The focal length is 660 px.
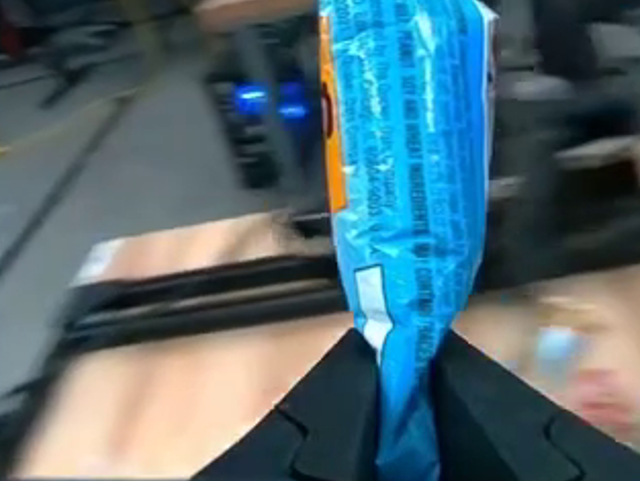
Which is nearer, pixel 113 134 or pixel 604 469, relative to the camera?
pixel 604 469

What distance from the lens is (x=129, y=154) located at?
3.259 m

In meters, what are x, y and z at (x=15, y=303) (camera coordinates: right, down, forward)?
(-1.074, 0.223, 2.367)

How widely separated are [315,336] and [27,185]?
308.0cm

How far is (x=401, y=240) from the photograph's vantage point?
8.9 cm

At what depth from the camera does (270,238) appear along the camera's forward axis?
26.44 inches

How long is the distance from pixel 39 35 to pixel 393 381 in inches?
198.19

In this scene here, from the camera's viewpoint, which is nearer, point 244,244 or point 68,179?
point 244,244

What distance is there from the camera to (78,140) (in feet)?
11.802

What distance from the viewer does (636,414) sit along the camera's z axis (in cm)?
40.1

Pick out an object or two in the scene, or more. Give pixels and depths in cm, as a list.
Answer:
- bright blue granola bar (395, 113): 9.0 cm

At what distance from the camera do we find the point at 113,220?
8.903 feet

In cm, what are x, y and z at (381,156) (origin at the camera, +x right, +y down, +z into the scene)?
(0.8, -1.1, 9.0)

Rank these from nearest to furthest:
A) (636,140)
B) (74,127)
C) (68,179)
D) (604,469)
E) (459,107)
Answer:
(604,469) < (459,107) < (636,140) < (68,179) < (74,127)

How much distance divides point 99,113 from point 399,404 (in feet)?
13.366

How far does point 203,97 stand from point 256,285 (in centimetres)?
321.9

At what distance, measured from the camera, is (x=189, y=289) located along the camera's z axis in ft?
2.032

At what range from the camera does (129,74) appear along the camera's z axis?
169.95 inches
